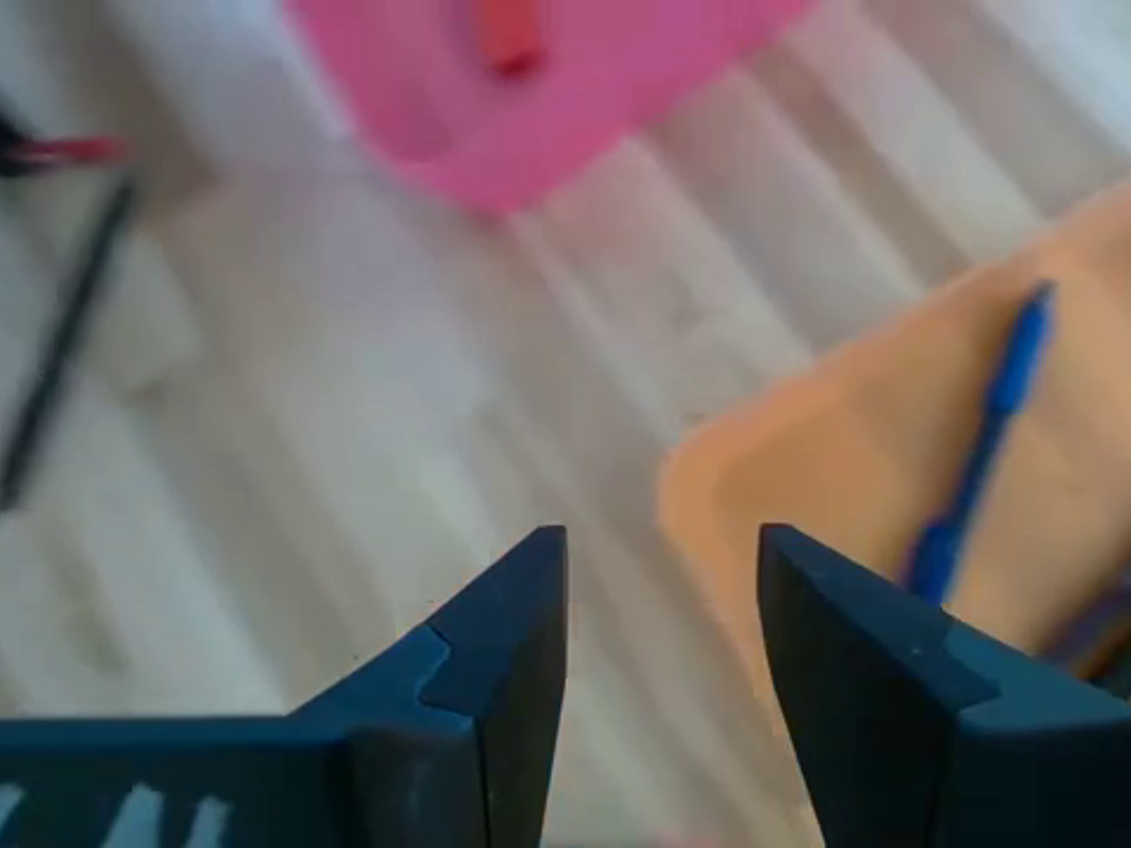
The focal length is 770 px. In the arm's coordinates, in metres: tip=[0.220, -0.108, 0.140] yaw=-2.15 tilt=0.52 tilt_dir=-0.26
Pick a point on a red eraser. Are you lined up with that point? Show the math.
Red eraser: at (510, 36)
Where the gripper would land: (712, 539)
Error right in the image ≈ -0.069 m
Error up in the image ≈ 0.182 m
Image right, in the arm's axes = (cos(yaw), sin(yaw)) = (cos(-2.15), sin(-2.15)) = (-0.547, -0.837)
Image up, in the arm's axes = (-sin(yaw), cos(yaw)) = (0.837, -0.547)
Move = error right * image right + error up * image up = -0.069 * (-0.547, -0.837) + 0.182 * (0.837, -0.547) = (0.190, -0.042) m
Target = tip + move = (0.220, -0.108) + (0.190, -0.042) = (0.410, -0.150) m
Distance to move = sqrt(0.190^2 + (-0.042)^2) = 0.195 m
Lined up (within 0.02 m)? 0.195 >= 0.02, so no
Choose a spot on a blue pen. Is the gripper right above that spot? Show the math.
Blue pen: at (981, 460)
Where the gripper would land: (712, 539)
Error right in the image ≈ 0.085 m
Error up in the image ≈ 0.025 m
Image right, in the arm's axes = (cos(yaw), sin(yaw)) = (cos(-2.15), sin(-2.15)) = (-0.547, -0.837)
Image up, in the arm's axes = (-sin(yaw), cos(yaw)) = (0.837, -0.547)
Move = error right * image right + error up * image up = 0.085 * (-0.547, -0.837) + 0.025 * (0.837, -0.547) = (-0.026, -0.085) m
Target = tip + move = (0.220, -0.108) + (-0.026, -0.085) = (0.194, -0.193) m
Distance to move = sqrt((-0.026)^2 + (-0.085)^2) = 0.089 m
Lined up (within 0.02 m)? 0.089 >= 0.02, so no
